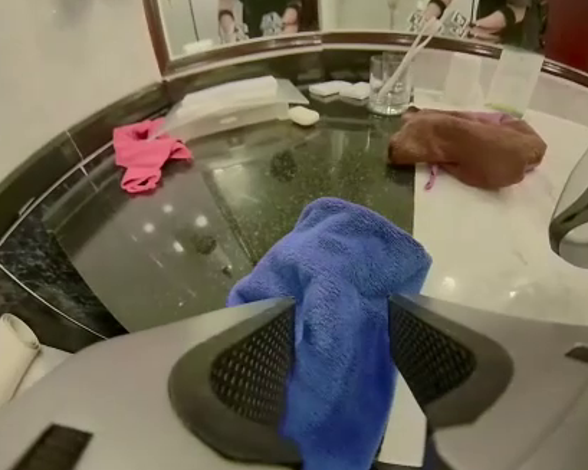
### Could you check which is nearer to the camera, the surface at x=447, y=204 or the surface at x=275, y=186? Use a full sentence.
Between the surface at x=275, y=186 and the surface at x=447, y=204, the nearer to the camera turns out to be the surface at x=447, y=204.

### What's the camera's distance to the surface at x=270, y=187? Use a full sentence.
The z-distance from the camera to the surface at x=270, y=187 is 23.6 centimeters.

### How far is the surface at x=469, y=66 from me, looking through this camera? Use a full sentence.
The distance between the lens and the surface at x=469, y=66 is 26.0 centimeters.

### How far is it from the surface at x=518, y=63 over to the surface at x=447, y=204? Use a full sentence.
Between the surface at x=518, y=63 and the surface at x=447, y=204, the distance is 41.2 centimeters.

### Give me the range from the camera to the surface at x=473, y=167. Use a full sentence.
Measured from the camera, the surface at x=473, y=167 is 16.7 centimeters away.

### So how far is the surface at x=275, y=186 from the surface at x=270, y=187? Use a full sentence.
Going straight from the surface at x=275, y=186 to the surface at x=270, y=187 covers 0.5 centimeters.

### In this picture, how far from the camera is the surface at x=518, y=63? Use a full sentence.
Measured from the camera, the surface at x=518, y=63 is 19.6 centimeters away.

